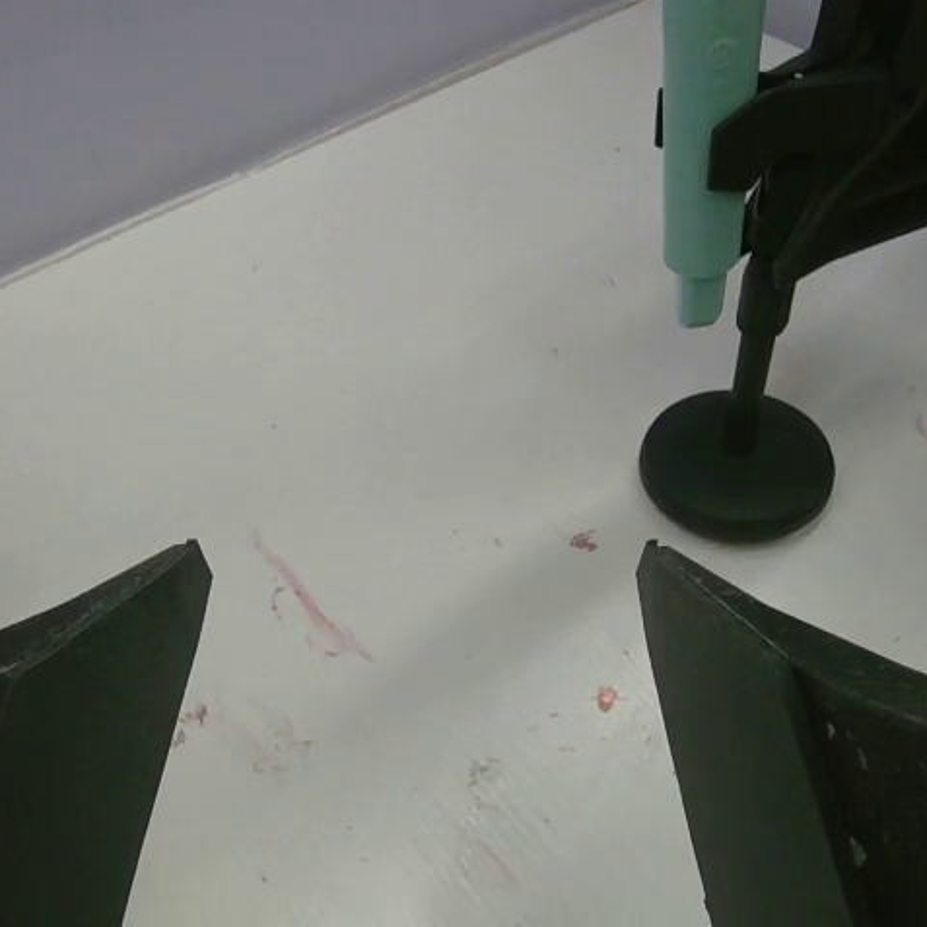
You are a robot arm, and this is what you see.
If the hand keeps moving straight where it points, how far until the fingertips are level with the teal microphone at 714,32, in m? 0.197
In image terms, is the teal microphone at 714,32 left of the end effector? Nope.
